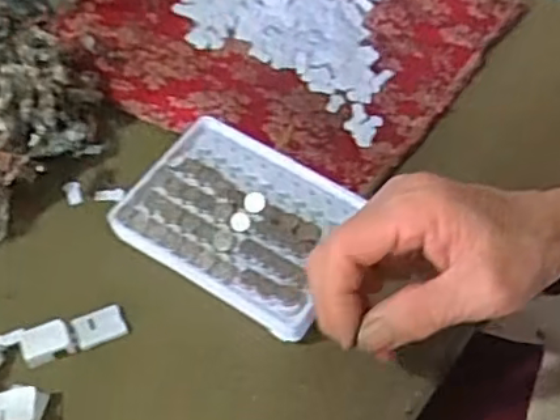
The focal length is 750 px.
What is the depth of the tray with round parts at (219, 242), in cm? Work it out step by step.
Opposite edges: (116, 204), (311, 326)
True size ~ 13.5 cm
Size in pixels = sqrt((311 - 116)**2 + (326 - 204)**2) = 230 px
Distance from the camera = focal length * true size / size in pixels = 750 * 13.5 / 230 = 44.0 cm
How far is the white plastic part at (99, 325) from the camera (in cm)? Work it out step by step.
Opposite edges: (73, 338), (125, 318)
True size ~ 3.1 cm
Size in pixels = sqrt((125 - 73)**2 + (338 - 318)**2) = 56 px
Distance from the camera = focal length * true size / size in pixels = 750 * 3.1 / 56 = 41.5 cm
